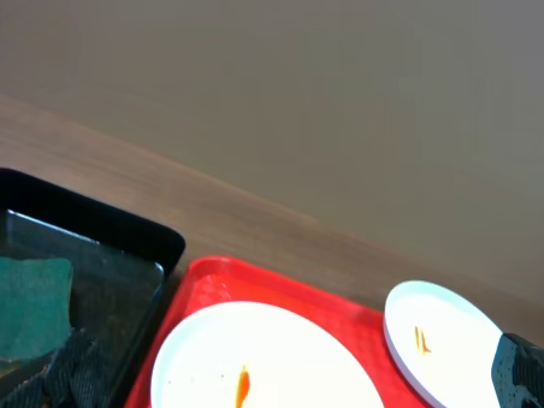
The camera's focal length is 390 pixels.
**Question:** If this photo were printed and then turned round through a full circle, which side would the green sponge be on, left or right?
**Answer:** Left

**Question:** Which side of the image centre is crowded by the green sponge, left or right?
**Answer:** Left

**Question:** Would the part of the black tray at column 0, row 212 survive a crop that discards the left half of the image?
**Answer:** No

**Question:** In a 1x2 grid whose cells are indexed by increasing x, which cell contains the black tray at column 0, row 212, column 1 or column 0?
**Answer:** Column 0

